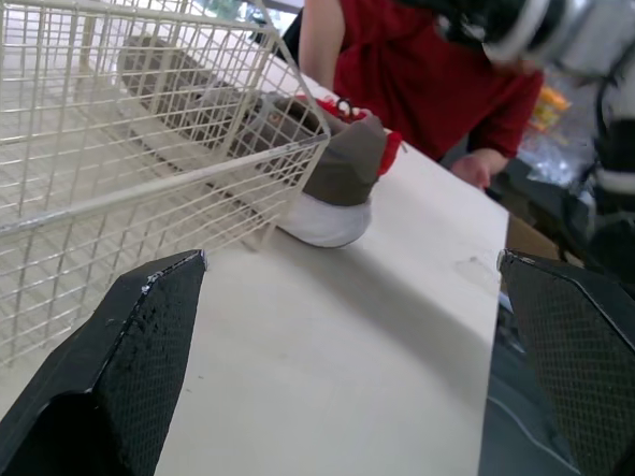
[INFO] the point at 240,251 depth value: 30.0 cm
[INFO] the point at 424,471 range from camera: 23.3 cm
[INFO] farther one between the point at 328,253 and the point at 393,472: The point at 328,253
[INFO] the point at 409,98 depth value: 94.5 cm
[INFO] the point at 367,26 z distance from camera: 84.1 cm
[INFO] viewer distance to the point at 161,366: 7.4 cm
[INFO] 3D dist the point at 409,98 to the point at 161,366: 96.4 cm
